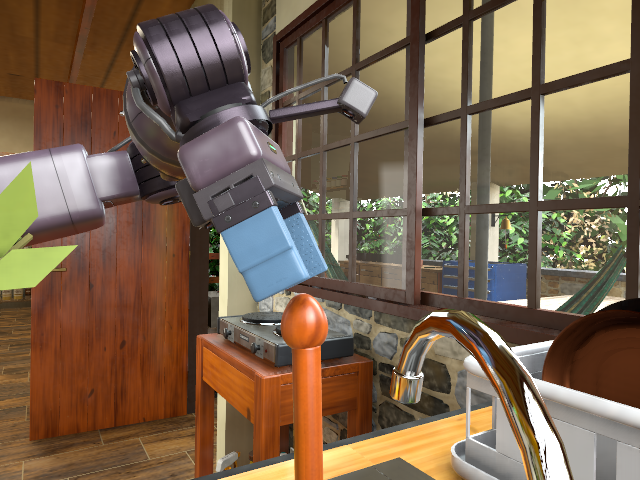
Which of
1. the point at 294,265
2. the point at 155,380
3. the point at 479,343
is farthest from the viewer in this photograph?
the point at 155,380

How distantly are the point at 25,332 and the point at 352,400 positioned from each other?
217.92 inches

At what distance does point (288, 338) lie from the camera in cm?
30.6

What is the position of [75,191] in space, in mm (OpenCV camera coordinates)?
(-314, -62, 591)

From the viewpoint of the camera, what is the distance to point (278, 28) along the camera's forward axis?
1.975 meters

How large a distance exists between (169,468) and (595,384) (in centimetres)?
232.5

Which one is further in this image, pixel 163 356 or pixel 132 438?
pixel 163 356

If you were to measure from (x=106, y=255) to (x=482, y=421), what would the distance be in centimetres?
259.6

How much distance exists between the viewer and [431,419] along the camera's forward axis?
70.5 cm

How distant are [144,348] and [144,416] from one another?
0.430 metres

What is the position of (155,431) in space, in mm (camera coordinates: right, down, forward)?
(-998, 1162, 2789)

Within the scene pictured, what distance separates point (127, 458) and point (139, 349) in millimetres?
651

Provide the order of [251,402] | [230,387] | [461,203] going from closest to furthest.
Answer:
[461,203] < [251,402] < [230,387]

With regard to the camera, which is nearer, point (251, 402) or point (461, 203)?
point (461, 203)

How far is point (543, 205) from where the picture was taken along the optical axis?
0.969 metres

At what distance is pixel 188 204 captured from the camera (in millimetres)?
333

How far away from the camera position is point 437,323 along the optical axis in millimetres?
281

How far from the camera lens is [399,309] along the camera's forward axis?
4.185 feet

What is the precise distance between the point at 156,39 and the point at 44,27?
401.9 centimetres

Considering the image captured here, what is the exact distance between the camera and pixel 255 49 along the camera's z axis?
2.111 meters

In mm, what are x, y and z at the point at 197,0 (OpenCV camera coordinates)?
(-799, -1563, 2998)

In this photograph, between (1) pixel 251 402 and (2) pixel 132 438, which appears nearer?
(1) pixel 251 402

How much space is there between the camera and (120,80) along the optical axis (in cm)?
465.4
